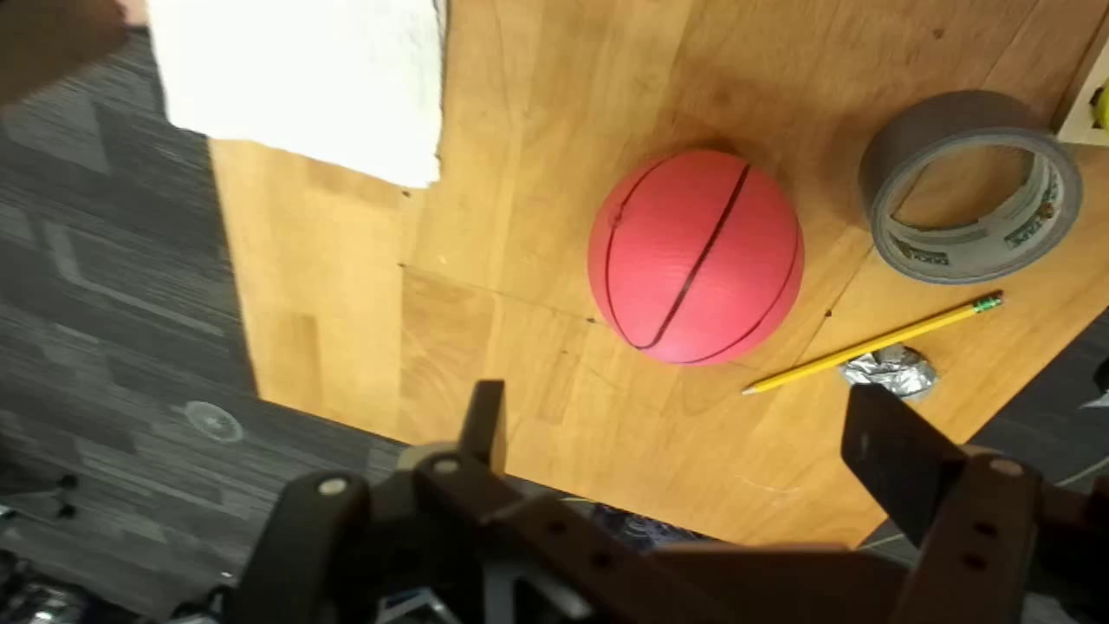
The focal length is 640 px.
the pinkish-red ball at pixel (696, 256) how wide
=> 115 mm
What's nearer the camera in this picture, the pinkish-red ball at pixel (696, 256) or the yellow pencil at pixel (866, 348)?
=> The pinkish-red ball
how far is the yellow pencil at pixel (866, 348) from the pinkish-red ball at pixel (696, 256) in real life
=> 191 mm
